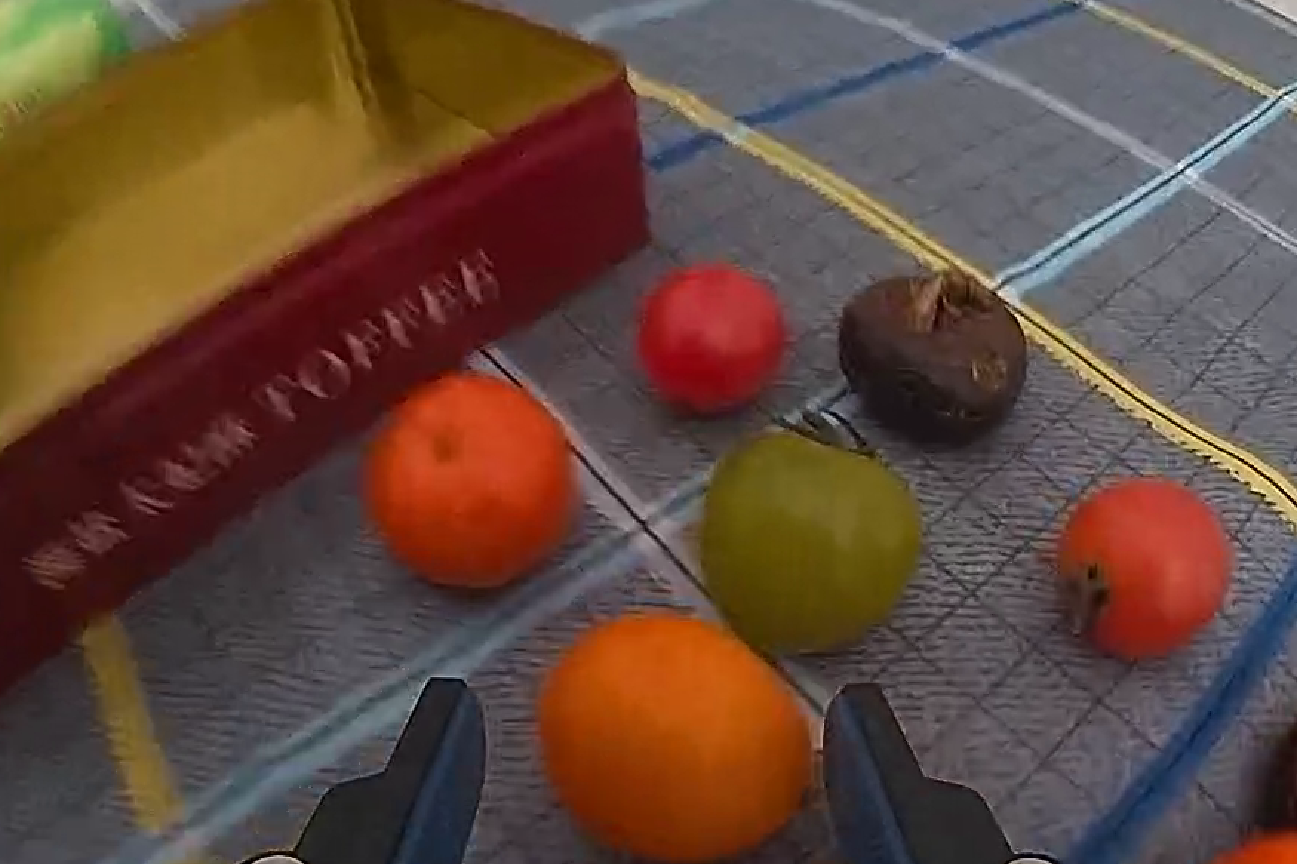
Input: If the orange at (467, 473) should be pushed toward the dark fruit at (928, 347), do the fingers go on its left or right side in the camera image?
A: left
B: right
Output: A: left
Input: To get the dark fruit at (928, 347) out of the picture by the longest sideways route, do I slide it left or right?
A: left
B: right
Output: A: left
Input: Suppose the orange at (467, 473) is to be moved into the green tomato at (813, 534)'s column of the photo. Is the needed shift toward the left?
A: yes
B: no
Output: B: no
